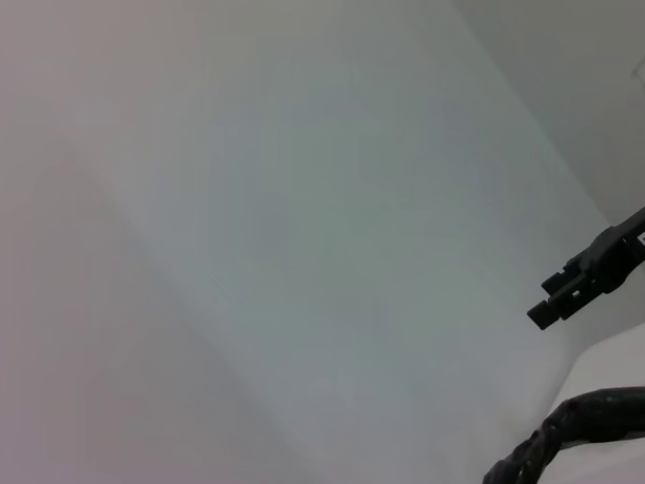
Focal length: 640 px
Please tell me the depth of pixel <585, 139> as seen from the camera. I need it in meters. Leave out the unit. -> 0.683
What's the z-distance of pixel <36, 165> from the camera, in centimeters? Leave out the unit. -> 39.1
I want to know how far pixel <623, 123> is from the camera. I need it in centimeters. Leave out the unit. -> 65.8
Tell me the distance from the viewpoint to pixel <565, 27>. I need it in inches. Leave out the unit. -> 25.8
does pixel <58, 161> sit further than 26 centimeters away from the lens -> yes
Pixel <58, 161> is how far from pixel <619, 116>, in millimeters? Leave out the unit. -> 535
